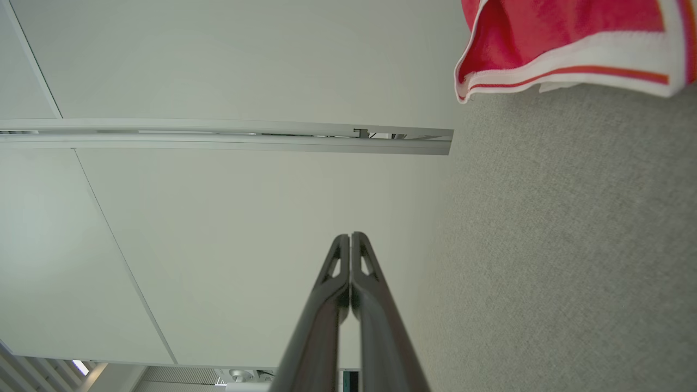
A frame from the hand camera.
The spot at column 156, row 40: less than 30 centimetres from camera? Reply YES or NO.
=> NO.
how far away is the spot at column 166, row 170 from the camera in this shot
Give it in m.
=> Roughly 0.582 metres.
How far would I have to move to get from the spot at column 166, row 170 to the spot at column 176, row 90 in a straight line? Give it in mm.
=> Roughly 176 millimetres.
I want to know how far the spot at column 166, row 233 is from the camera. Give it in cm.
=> Roughly 65.8 centimetres.
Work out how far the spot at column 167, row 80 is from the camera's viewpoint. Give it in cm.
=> Roughly 51.1 centimetres.
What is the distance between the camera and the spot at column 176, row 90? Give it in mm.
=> Roughly 520 millimetres.
